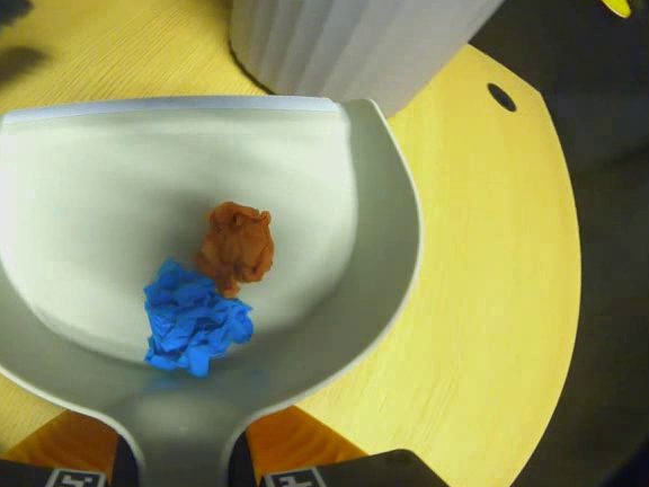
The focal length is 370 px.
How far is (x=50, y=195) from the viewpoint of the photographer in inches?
5.28

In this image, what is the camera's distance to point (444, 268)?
0.876 ft

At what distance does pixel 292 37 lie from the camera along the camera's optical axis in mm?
197

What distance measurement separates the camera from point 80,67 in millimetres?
213

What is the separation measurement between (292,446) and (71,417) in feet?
0.24

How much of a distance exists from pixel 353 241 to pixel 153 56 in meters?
0.24

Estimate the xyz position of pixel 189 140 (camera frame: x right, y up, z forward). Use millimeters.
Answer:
(-64, 58, 162)

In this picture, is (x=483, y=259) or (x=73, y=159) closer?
(x=73, y=159)

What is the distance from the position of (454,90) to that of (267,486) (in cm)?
41.4

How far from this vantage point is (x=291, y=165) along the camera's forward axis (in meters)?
0.18

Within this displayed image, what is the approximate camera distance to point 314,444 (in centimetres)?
9.7

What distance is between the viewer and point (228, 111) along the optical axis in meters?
0.16

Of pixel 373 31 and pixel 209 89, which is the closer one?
pixel 373 31

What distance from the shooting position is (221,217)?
15.8 cm

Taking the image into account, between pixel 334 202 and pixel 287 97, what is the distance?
0.07m

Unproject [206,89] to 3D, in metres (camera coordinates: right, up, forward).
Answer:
(-0.083, 0.137, 0.247)

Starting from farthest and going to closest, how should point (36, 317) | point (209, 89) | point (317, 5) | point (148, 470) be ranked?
point (209, 89), point (317, 5), point (36, 317), point (148, 470)

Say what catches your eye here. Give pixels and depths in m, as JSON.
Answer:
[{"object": "grey plastic dustpan", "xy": [89, 183], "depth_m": 0.143}, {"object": "white ribbed garbage bin", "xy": [359, 1], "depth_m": 0.154}]
